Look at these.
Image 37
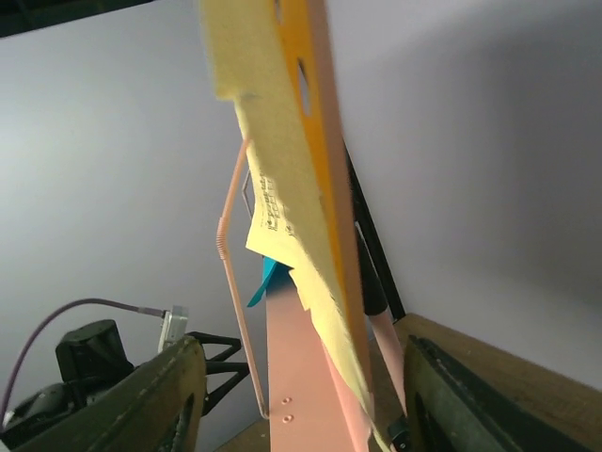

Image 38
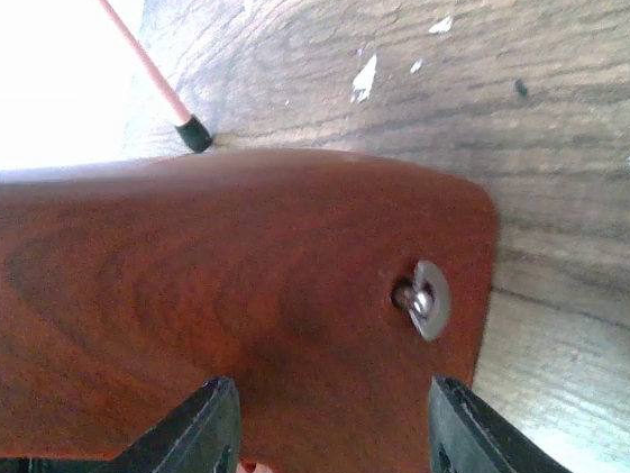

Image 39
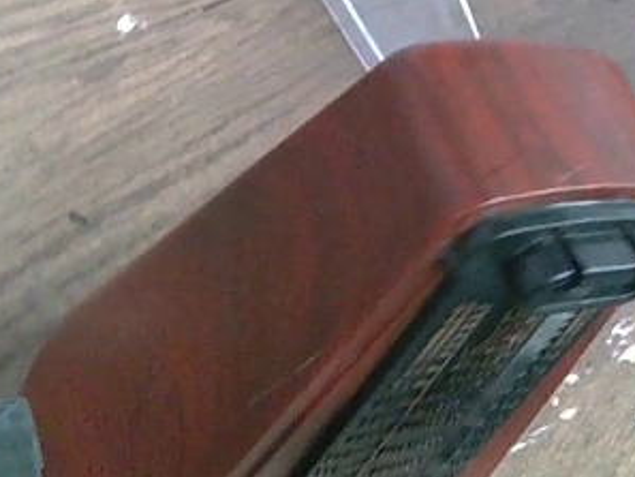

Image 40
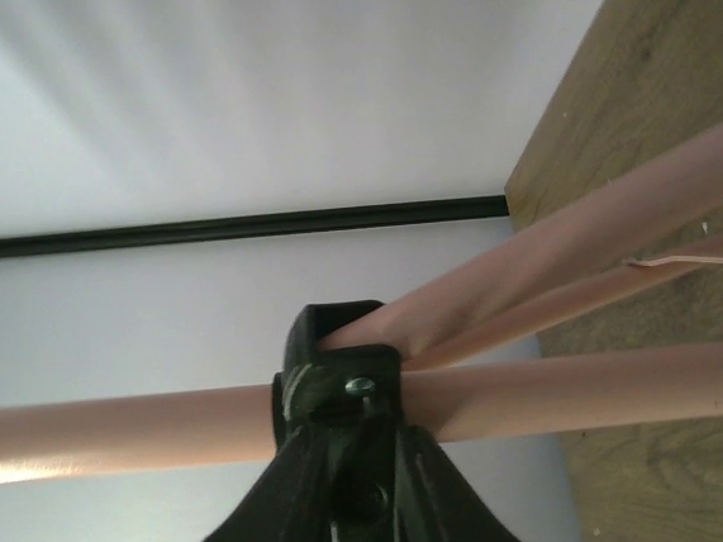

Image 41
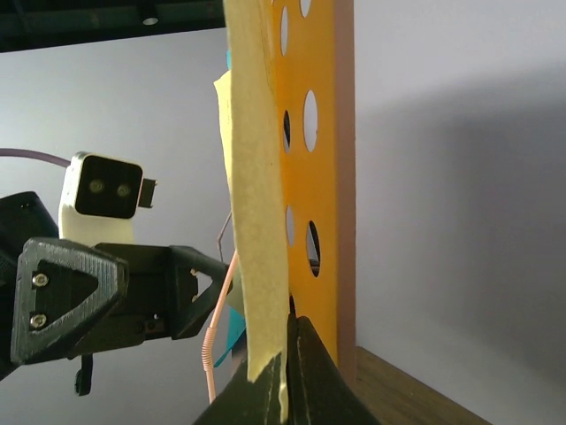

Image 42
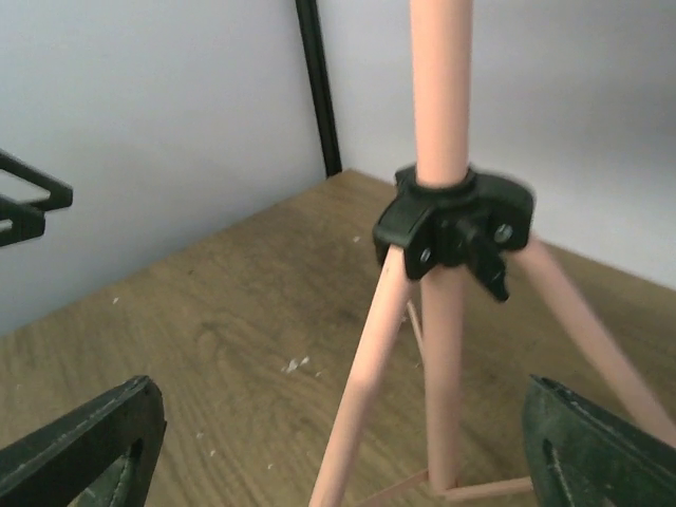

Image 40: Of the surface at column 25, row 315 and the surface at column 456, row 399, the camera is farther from the surface at column 25, row 315.
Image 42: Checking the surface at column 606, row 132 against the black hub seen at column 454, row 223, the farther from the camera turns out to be the surface at column 606, row 132.
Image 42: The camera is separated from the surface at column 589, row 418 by 7.0 centimetres.
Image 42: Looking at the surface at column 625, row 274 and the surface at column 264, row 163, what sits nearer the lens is the surface at column 625, row 274.
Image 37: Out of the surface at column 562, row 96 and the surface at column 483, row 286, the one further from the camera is the surface at column 483, row 286.
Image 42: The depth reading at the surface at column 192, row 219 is 76.1 centimetres.
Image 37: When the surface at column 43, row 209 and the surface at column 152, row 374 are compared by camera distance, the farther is the surface at column 43, row 209.
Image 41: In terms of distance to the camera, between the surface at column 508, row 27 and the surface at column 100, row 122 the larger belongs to the surface at column 100, row 122.
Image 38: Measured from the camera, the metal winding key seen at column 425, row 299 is 11.8 centimetres away.
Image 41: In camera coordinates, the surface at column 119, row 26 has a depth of 295.8 centimetres.
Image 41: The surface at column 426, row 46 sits 56.0 centimetres from the camera.
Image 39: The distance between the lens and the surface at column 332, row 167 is 10.6 centimetres.
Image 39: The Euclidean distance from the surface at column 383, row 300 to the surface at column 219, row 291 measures 3.8 centimetres.
